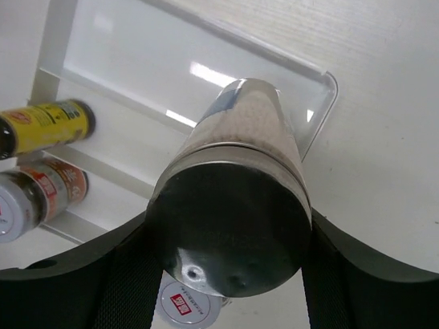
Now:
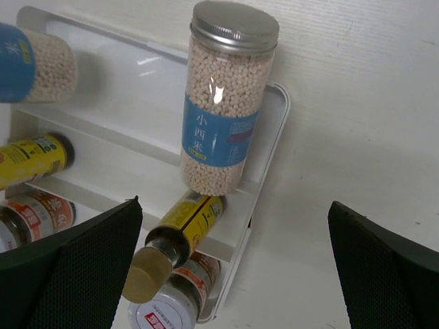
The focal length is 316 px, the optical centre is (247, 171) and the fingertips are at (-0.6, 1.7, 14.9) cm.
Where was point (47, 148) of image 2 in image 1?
[71, 114]
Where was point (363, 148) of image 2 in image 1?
[396, 146]
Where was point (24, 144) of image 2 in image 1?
[49, 108]
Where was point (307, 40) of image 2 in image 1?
[356, 33]
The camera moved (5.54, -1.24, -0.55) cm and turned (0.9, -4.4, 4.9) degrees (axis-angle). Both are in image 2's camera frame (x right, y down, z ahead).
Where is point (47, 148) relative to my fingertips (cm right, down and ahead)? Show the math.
In image 1: (71, 114)
Lens distortion: small
Without the rotation = (71, 114) rotated by (-0.9, 4.4, -4.9) degrees = (98, 135)
Shift in x = 98 − 47 = 51 px
Pixels from centre = 98 − 247 = -149 px
Depth = (focal length × move right − pixels from centre × move ahead) / shift = (316 × 5.54 − (-149) × (-0.55)) / 51 = (1750.64 − 81.95) / 51 = 1668.69 / 51 = 32.7 cm
Right of the camera ≈ -21.0 cm
Down from the camera ≈ -2.5 cm
From the fingertips = (right, down, depth) − fingertips = (-21.0, -2.5, 32.7) − (-0.6, 1.7, 14.9) = (-20.4, -4.2, 17.8) cm
Between the fingers? no
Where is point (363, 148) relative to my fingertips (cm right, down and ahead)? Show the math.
In image 1: (396, 146)
Lens distortion: small
Without the rotation = (396, 146) rotated by (-0.9, 4.4, -4.9) degrees = (424, 136)
Shift in x = 424 − 363 = 61 px
Pixels from centre = 424 − 247 = 177 px
Depth = (focal length × move right − pixels from centre × move ahead) / shift = (316 × 5.54 − 177 × (-0.55)) / 61 = (1750.64 − (-97.35)) / 61 = 1847.99 / 61 = 30.3 cm
Right of the camera ≈ 11.3 cm
Down from the camera ≈ -2.2 cm
From the fingertips = (right, down, depth) − fingertips = (11.3, -2.2, 30.3) − (-0.6, 1.7, 14.9) = (11.9, -3.9, 15.4) cm
Between the fingers? no
